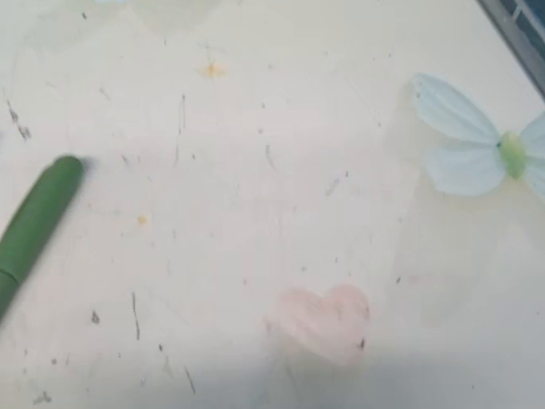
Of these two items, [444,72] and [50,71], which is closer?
[50,71]

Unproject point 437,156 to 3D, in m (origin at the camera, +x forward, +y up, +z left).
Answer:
(0.279, 0.022, -0.082)

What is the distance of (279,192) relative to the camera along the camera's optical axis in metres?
0.249

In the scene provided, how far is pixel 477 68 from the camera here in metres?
0.327

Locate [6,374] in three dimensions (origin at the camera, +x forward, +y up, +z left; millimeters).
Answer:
(181, -56, 94)

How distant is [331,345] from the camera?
208mm

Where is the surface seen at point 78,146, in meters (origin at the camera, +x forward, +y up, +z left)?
(0.248, 0.025, 0.092)

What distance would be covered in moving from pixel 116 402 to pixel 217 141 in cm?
12.6

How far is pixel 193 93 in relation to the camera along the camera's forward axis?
0.281 meters

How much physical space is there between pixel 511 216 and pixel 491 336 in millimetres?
65

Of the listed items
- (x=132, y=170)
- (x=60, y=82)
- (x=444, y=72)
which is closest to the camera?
(x=132, y=170)

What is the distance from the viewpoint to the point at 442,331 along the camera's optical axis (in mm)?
219

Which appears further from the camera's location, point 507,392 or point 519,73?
point 519,73

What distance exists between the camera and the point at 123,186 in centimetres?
23.7

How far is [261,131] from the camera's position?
0.891ft

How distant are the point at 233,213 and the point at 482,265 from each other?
0.110 m

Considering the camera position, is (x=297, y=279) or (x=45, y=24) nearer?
(x=297, y=279)

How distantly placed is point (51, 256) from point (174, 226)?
2.04 inches

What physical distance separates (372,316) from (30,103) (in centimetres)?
18.8

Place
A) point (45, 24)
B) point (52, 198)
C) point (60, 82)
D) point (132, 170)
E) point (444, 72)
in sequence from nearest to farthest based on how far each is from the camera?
point (52, 198), point (132, 170), point (60, 82), point (45, 24), point (444, 72)

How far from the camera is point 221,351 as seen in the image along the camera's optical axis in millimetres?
198

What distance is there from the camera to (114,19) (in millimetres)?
311
